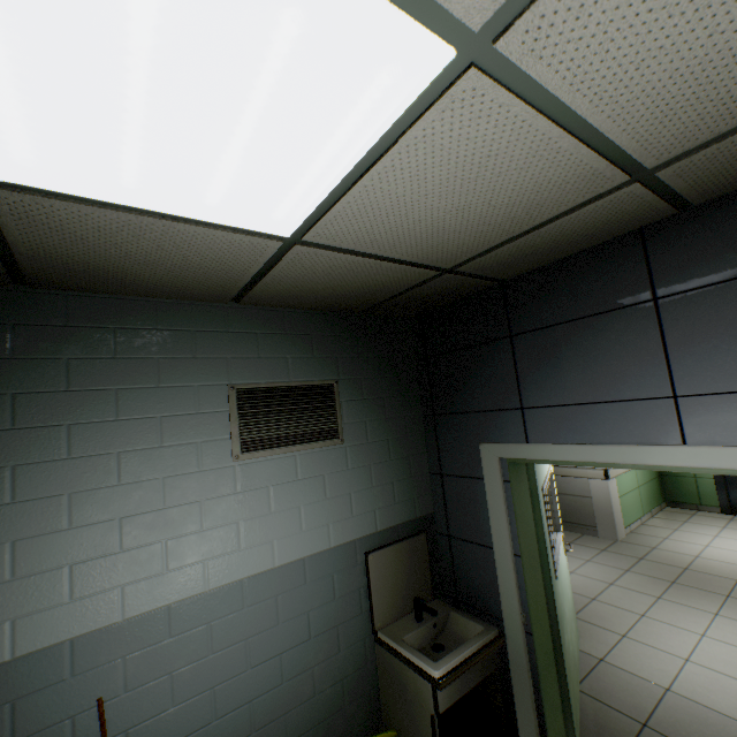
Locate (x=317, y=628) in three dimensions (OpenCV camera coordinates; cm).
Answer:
(-33, 169, 239)

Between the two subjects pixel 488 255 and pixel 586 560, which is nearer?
pixel 488 255

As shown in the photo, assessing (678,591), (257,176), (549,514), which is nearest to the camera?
(257,176)

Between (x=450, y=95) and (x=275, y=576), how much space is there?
8.31ft

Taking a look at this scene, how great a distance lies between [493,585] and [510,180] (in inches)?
103

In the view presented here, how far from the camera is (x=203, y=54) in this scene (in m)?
0.77

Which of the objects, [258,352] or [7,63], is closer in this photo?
[7,63]

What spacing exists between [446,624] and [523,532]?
0.91m

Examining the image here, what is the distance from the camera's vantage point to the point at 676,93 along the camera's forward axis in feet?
3.34

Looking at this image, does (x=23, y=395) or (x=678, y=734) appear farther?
(x=678, y=734)

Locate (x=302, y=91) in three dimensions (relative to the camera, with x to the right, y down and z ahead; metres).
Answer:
(-0.16, -0.67, 0.89)

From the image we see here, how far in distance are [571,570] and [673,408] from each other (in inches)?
176

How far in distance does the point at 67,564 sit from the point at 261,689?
130 cm

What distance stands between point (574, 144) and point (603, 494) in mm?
6504

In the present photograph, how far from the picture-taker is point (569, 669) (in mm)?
2721

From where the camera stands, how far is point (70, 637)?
172cm

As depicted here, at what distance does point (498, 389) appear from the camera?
258cm

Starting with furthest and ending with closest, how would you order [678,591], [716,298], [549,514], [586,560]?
[586,560] → [678,591] → [549,514] → [716,298]

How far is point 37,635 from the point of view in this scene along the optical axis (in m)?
1.66

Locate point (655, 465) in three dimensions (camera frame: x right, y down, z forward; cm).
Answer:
(144, 49, 185)

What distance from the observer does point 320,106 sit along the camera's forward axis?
3.07ft

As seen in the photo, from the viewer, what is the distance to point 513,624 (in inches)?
98.4

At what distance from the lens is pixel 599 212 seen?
1.67 metres
